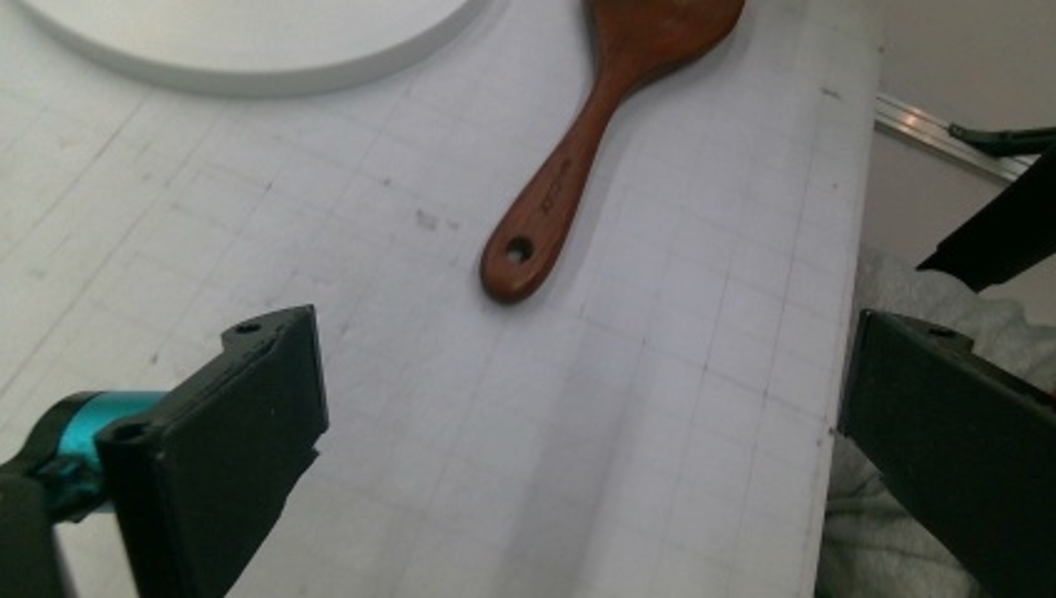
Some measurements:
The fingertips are 0.070 meters off the table.
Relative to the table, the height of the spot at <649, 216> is 0.000 meters.
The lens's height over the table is 0.176 meters.
